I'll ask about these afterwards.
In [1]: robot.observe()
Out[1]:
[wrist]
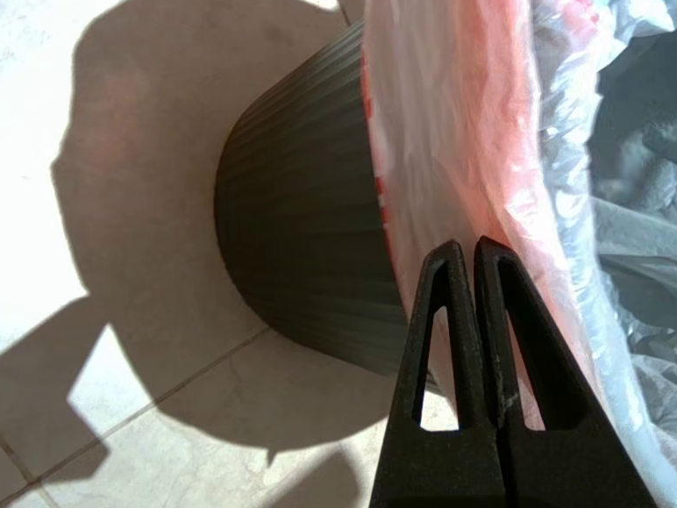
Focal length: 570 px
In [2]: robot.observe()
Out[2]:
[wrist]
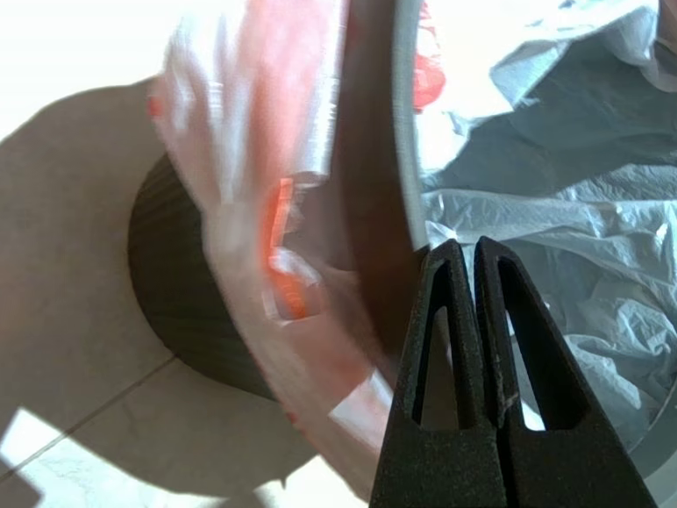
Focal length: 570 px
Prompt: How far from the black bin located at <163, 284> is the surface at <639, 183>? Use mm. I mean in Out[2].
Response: 269 millimeters

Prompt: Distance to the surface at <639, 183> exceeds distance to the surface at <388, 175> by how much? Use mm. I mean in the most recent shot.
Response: by 158 millimeters

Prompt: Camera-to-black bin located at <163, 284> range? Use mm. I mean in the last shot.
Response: Close to 341 millimeters.

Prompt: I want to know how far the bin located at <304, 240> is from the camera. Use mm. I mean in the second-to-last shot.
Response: It's roughly 262 millimeters from the lens.

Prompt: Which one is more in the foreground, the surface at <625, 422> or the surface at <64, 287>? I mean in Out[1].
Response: The surface at <625, 422>.

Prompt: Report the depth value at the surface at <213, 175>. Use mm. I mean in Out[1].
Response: Roughly 367 millimeters.

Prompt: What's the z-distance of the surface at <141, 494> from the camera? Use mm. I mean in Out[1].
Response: Maybe 337 millimeters.

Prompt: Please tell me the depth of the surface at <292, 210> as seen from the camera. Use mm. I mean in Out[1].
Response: Approximately 267 millimeters.

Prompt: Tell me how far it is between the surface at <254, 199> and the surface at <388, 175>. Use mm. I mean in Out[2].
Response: That's roughly 30 millimeters.

